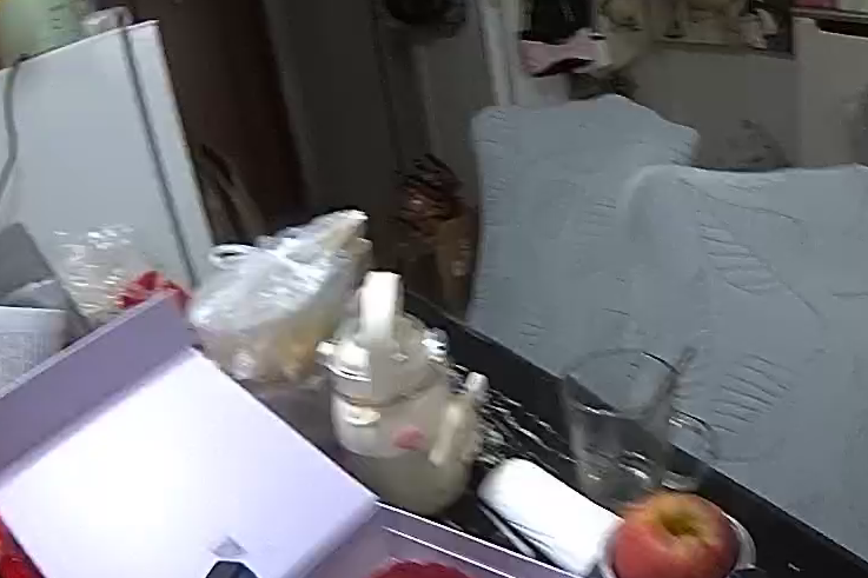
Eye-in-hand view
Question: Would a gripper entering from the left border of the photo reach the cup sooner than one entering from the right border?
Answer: No.

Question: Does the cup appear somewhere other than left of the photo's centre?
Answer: Yes.

